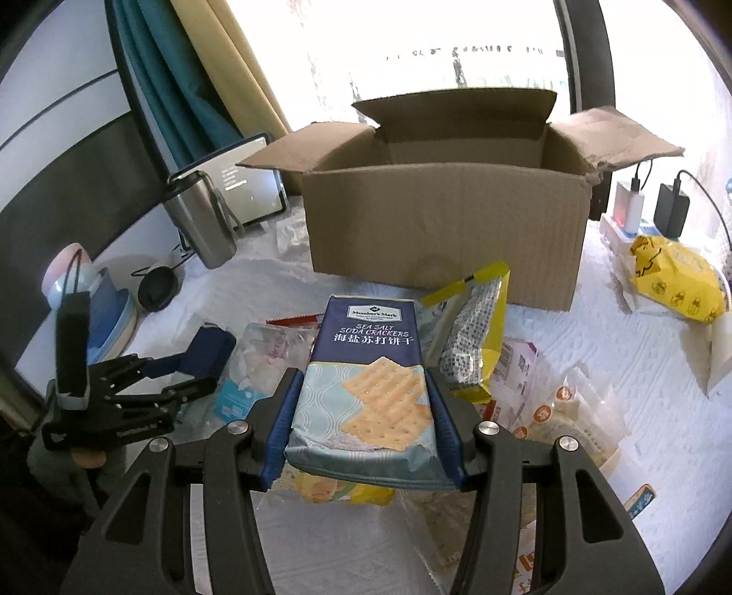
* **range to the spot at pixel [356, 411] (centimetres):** 9
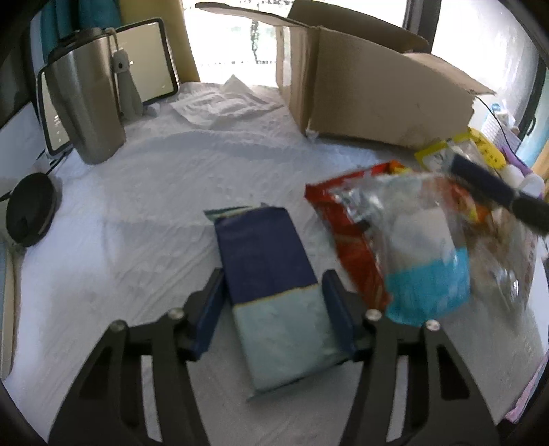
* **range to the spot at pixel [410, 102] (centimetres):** 17
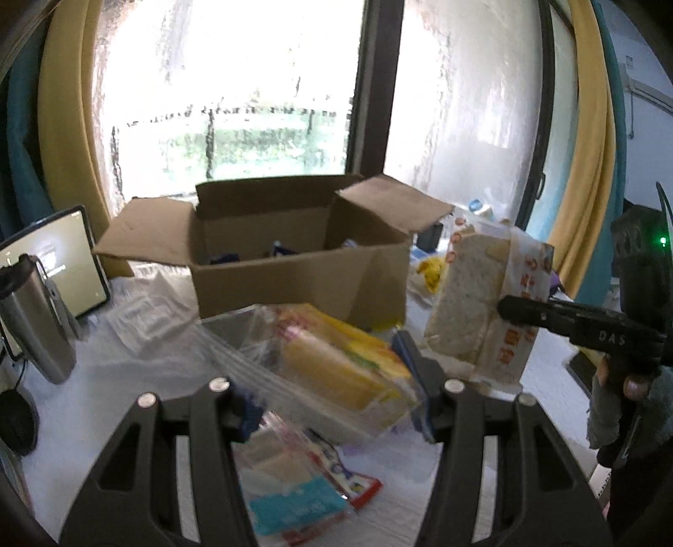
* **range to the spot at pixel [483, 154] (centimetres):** 66
